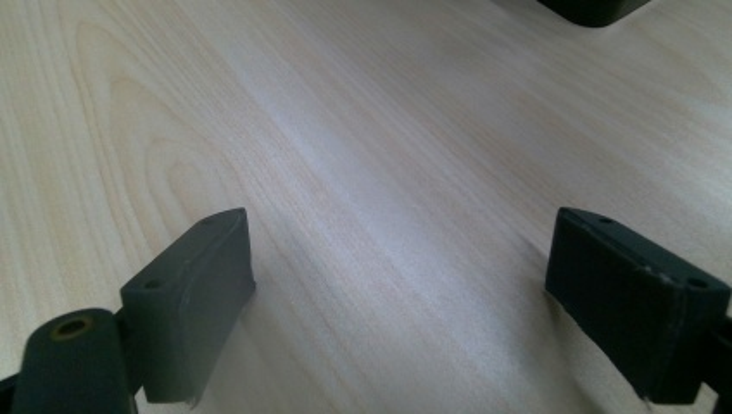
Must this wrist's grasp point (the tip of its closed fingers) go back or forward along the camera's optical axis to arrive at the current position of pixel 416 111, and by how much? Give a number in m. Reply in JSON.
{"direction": "forward", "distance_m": 0.019}

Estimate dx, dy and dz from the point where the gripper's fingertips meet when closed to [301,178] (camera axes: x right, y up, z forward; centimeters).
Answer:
(-2.9, 1.5, 0.6)

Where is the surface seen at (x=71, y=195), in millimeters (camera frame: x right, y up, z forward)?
(-93, 3, 117)

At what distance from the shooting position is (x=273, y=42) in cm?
15.0

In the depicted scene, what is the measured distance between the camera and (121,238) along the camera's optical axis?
0.360ft

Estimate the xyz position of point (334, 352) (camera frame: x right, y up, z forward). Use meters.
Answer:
(-0.008, -0.037, 0.093)

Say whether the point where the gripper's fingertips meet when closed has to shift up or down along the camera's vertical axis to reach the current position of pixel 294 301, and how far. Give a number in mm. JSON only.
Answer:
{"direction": "down", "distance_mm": 19}

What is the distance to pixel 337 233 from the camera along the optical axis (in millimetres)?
109

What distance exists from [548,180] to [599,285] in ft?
0.164

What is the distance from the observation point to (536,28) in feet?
0.498

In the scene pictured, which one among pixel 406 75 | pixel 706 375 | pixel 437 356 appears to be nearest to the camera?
pixel 706 375

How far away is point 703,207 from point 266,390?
5.26 inches

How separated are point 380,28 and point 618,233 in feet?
0.393

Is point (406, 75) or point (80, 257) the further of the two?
point (406, 75)

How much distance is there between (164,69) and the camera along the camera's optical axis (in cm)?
14.4

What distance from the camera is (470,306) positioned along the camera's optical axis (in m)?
0.098

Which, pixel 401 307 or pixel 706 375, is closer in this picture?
pixel 706 375

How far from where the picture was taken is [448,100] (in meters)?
0.133

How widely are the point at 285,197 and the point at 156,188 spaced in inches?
1.64

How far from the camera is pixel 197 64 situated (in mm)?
145

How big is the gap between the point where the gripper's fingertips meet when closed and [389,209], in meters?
0.006

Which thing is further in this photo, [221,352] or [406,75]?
[406,75]

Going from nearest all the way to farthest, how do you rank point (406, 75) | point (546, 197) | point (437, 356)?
point (437, 356)
point (546, 197)
point (406, 75)

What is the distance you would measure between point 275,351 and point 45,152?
10.6cm

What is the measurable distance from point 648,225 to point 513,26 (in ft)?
0.305

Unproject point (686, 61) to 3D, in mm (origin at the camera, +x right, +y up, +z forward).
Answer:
(122, 55, 141)

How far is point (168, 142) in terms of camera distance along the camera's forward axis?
127 mm
